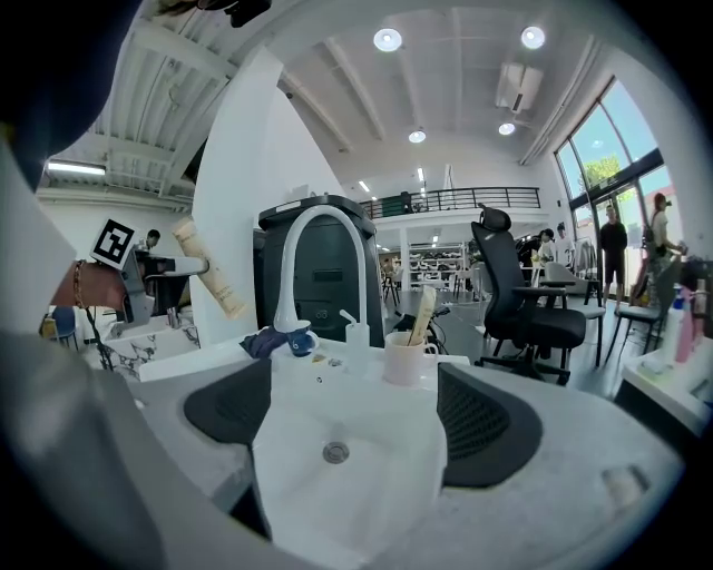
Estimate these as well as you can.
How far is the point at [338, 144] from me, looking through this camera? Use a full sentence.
Seen from the camera, the point at [338, 144] lies at a depth of 4.80 m.
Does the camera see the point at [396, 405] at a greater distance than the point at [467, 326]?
No.
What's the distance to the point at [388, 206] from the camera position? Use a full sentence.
The picture puts the point at [388, 206] at a depth of 5.56 m.
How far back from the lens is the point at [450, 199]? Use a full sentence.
The camera sees the point at [450, 199] at a depth of 4.66 m.
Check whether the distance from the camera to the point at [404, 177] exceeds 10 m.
No.
